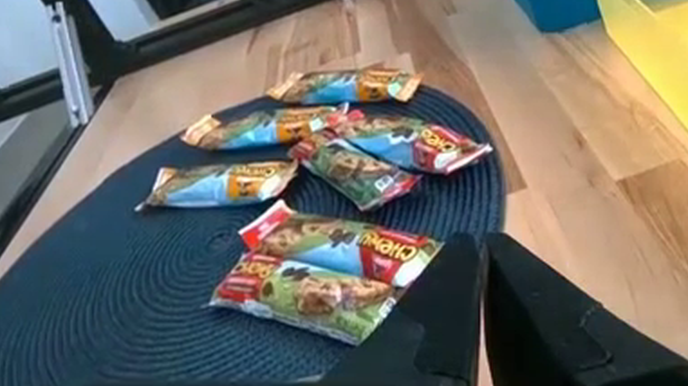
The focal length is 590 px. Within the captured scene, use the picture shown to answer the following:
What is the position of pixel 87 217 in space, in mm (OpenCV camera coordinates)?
(-200, 18, 490)

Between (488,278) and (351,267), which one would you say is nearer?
(488,278)

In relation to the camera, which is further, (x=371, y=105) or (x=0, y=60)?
(x=0, y=60)

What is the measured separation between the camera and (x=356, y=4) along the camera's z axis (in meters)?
0.661

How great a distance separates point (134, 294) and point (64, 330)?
0.045 metres

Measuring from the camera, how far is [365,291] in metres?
0.290

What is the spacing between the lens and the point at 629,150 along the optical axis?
31.5 centimetres

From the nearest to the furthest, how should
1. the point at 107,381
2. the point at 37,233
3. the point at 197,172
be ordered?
the point at 107,381, the point at 197,172, the point at 37,233

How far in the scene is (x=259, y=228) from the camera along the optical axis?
35.5 cm

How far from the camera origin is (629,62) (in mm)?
376

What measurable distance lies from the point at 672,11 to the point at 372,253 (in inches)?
11.78

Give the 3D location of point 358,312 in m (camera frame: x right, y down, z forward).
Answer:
(0.008, 0.056, 0.282)

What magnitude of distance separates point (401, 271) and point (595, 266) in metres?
0.094

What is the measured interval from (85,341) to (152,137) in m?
0.260

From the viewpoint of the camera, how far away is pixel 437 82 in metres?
0.457

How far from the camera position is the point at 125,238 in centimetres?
44.3

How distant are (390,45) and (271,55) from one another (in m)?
0.156

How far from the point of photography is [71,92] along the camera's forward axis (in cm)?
70.7

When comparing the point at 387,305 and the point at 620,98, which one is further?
the point at 620,98

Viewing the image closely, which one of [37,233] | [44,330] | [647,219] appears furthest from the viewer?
[37,233]

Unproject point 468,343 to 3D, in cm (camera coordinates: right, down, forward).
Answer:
(1.4, 1.6, 6.3)

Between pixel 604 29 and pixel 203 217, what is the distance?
328 millimetres

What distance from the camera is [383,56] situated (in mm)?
530
